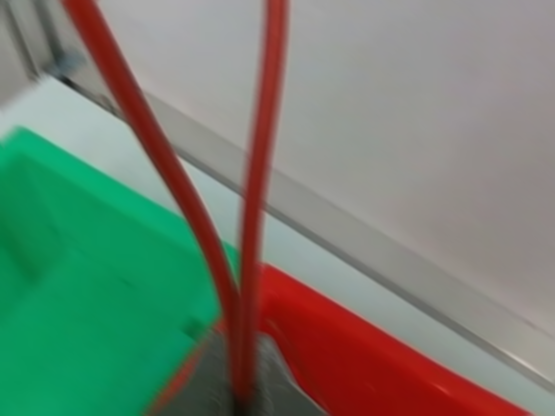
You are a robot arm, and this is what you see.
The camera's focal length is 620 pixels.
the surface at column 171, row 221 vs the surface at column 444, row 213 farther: surface at column 444, row 213
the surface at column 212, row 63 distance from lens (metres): 0.337
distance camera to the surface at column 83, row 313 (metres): 0.285
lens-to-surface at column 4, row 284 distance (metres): 0.273
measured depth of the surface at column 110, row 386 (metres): 0.265
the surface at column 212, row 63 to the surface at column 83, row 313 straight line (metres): 0.147
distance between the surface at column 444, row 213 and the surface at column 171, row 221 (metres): 0.133
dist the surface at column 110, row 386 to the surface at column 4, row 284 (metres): 0.067
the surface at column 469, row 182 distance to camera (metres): 0.272
